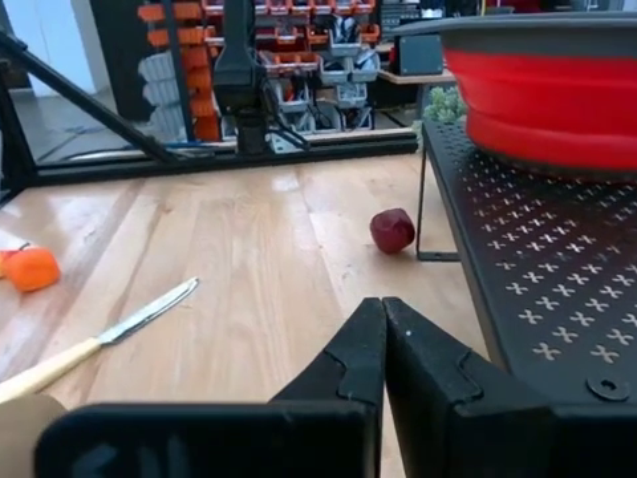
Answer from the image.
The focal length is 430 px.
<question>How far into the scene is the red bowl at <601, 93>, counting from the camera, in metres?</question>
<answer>0.191 m</answer>
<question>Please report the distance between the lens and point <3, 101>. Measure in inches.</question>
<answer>24.9 in</answer>
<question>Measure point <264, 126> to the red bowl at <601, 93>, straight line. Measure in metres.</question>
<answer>0.586 m</answer>
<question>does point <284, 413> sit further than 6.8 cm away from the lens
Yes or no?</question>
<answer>No</answer>
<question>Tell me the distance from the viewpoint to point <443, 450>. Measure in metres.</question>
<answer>0.059 m</answer>
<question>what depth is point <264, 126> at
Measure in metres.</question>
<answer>0.721 m</answer>
